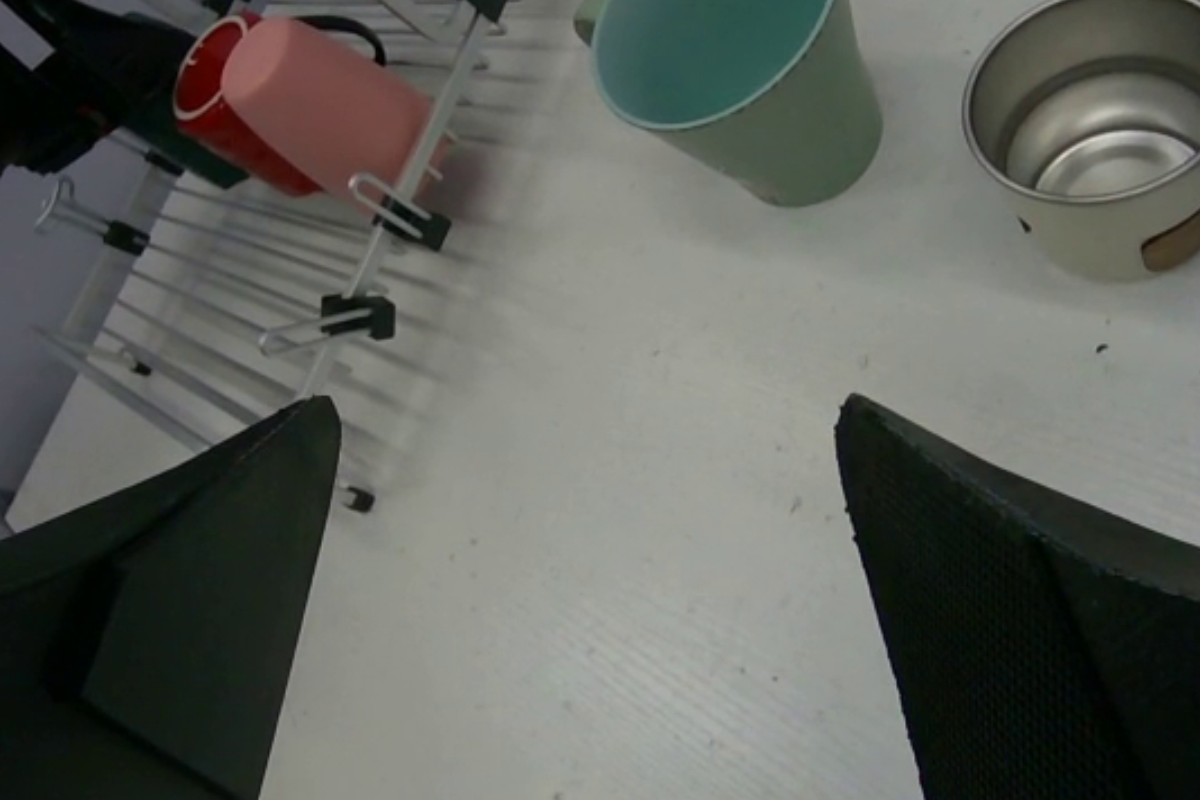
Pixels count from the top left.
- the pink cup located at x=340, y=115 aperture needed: 2.6 inches.
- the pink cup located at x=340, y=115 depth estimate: 17.8 inches.
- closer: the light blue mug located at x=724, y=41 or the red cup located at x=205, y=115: The light blue mug.
